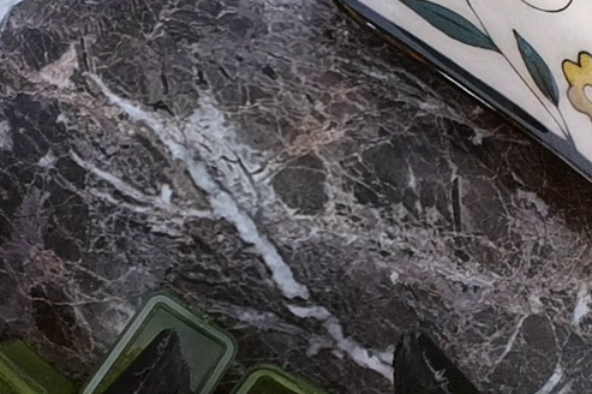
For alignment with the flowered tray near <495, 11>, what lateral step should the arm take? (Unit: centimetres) 7 centimetres to the right, approximately.
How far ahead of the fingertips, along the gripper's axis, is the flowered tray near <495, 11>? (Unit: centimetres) 7 centimetres forward.
